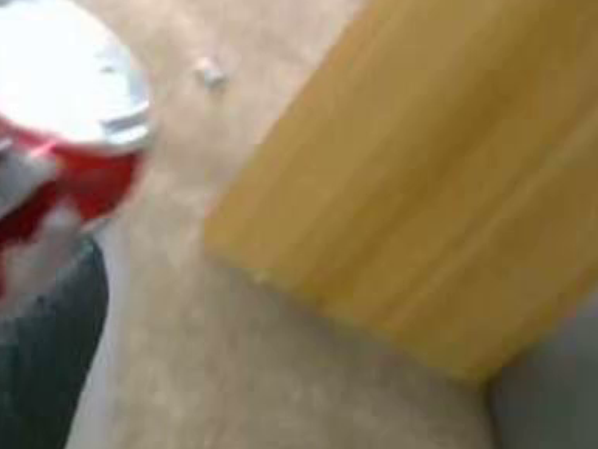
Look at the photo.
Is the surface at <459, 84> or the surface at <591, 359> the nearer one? The surface at <459, 84>.
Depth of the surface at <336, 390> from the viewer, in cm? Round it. 77 centimetres.
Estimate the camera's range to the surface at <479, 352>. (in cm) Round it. 88 centimetres.
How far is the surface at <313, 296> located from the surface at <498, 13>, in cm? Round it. 30 centimetres.
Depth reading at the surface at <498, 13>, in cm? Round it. 61 centimetres.
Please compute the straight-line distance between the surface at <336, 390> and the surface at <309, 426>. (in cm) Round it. 6 centimetres.
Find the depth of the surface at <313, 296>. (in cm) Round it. 78 centimetres.
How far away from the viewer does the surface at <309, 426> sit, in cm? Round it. 72 centimetres.
